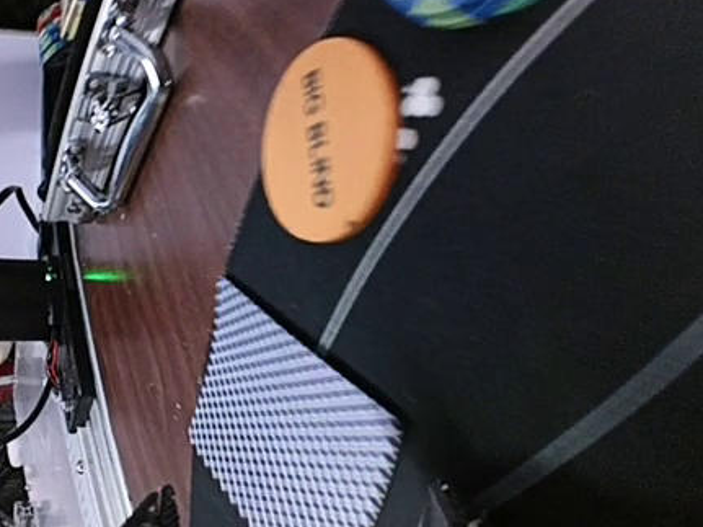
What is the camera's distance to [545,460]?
8.5cm

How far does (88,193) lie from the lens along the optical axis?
0.264 m

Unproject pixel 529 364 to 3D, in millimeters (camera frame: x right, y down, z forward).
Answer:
(30, 17, 88)

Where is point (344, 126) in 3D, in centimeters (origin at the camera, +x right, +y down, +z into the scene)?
(-0.1, -3.0, 12.0)

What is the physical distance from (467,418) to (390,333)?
25 mm

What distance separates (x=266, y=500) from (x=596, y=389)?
0.104m

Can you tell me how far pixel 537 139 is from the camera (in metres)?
0.087

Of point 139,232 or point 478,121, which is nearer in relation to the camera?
point 478,121

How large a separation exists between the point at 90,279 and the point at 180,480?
0.571 ft

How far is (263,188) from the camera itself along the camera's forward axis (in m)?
0.153

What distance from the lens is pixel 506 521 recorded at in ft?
0.294

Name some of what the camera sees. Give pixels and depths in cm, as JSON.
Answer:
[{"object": "single card", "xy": [296, 464], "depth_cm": 13.8}, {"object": "orange button", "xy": [328, 137], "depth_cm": 12.4}]

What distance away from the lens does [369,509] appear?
0.116m

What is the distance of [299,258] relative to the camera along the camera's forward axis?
0.139 metres

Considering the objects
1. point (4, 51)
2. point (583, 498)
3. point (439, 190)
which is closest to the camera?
point (583, 498)

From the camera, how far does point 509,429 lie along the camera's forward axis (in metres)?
0.091

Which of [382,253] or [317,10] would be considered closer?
[382,253]

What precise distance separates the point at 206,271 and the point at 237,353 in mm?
38
